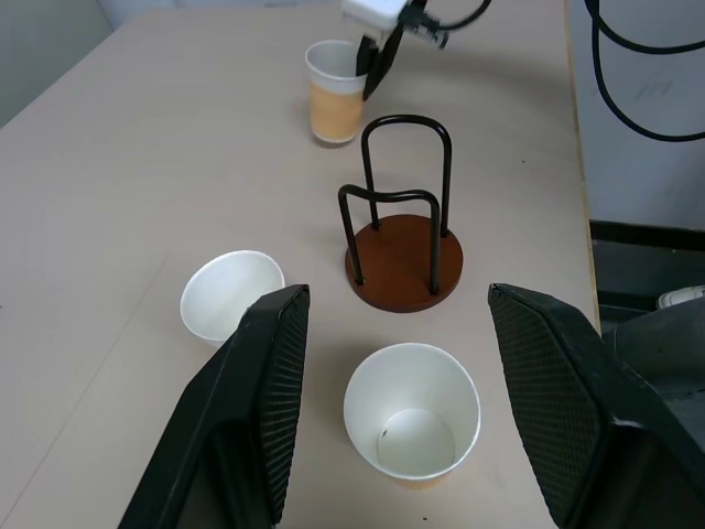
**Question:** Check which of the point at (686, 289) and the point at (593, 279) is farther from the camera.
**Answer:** the point at (686, 289)

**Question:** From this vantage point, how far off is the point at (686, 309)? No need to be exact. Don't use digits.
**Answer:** forty-seven centimetres

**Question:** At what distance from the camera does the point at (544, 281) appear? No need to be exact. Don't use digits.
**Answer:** thirty-six centimetres

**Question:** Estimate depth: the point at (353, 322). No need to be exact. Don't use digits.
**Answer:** thirty-six centimetres

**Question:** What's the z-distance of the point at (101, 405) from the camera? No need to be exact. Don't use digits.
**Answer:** thirty-four centimetres

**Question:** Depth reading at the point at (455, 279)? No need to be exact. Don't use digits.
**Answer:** thirty-six centimetres

